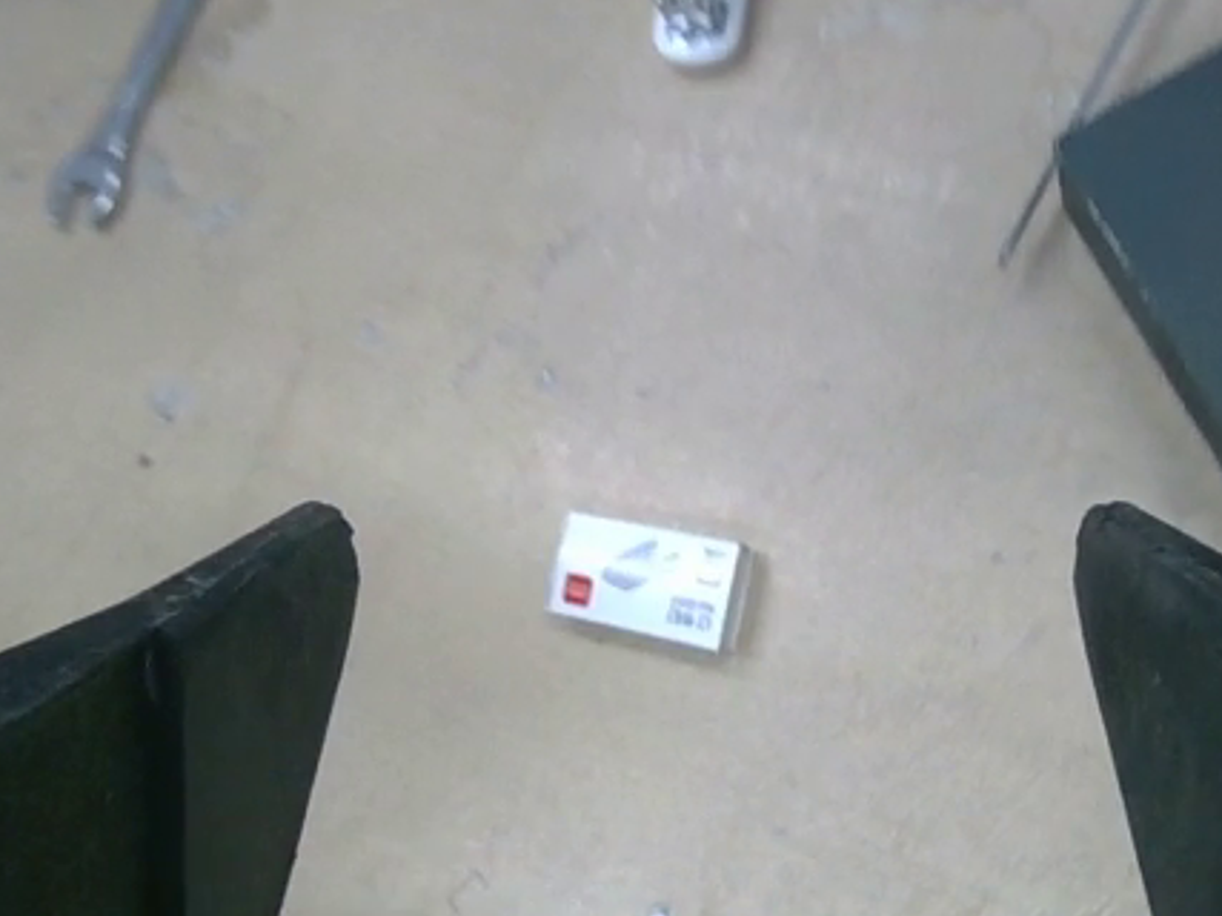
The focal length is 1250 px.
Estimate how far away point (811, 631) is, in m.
0.355
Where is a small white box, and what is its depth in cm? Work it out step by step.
Pixel: (648, 579)
Edges: (557, 565), (742, 600)
Apparent span = √((742 - 557)² + (600 - 565)²) = 188 px
True span ≈ 5.7 cm
Distance = focal length · true span / apparent span = 1250 · 5.7 / 188 = 37.9 cm
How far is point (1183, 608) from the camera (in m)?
0.116
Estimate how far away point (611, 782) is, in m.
0.363
